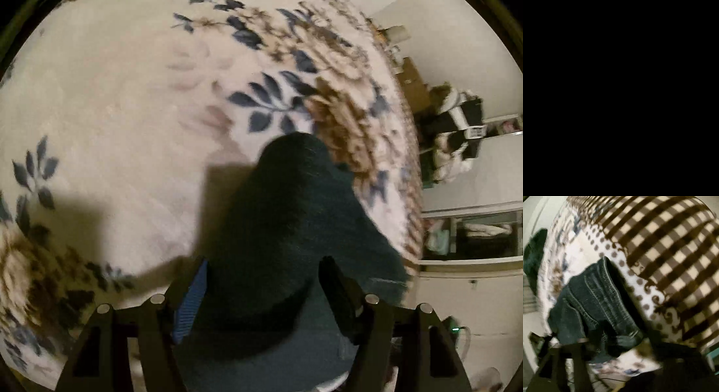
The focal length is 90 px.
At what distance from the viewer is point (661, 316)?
0.414ft

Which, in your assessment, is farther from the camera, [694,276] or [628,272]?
[628,272]

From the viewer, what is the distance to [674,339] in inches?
4.57

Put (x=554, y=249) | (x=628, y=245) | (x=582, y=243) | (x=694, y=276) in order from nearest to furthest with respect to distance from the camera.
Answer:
(x=694, y=276)
(x=628, y=245)
(x=582, y=243)
(x=554, y=249)

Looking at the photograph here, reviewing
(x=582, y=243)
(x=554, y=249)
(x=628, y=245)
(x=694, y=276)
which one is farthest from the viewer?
(x=554, y=249)

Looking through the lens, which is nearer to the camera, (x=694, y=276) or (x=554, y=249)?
(x=694, y=276)

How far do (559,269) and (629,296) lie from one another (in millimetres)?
294

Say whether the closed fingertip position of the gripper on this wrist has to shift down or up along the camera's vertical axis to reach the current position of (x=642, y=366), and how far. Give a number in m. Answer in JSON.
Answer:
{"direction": "down", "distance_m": 0.126}

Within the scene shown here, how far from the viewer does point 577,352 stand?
62 millimetres

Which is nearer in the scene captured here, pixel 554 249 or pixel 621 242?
pixel 621 242

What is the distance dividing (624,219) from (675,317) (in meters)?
0.178

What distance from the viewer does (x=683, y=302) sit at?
0.106 m

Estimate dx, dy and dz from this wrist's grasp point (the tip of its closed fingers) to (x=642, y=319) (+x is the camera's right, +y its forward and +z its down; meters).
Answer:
(0.028, 0.016, 0.000)

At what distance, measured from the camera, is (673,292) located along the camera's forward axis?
4.41 inches

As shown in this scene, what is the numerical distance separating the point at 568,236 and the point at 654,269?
0.306 m

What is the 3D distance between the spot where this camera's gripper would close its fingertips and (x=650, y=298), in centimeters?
5.1

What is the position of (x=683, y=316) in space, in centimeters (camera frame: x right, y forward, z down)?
(8.9, 10.8, 3.1)

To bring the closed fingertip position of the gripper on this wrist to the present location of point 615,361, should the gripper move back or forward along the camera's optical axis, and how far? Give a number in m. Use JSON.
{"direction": "forward", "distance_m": 0.073}

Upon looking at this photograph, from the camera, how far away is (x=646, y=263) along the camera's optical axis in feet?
0.403

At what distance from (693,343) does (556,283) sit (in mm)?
459

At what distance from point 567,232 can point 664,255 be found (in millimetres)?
351

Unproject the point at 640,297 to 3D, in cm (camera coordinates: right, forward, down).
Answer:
(3.0, 13.9, 0.5)

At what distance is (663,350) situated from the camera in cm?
6.1

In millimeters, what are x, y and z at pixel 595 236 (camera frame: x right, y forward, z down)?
(-54, 159, -121)

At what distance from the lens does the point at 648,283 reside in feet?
0.422

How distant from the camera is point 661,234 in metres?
0.100

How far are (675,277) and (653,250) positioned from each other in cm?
4.8
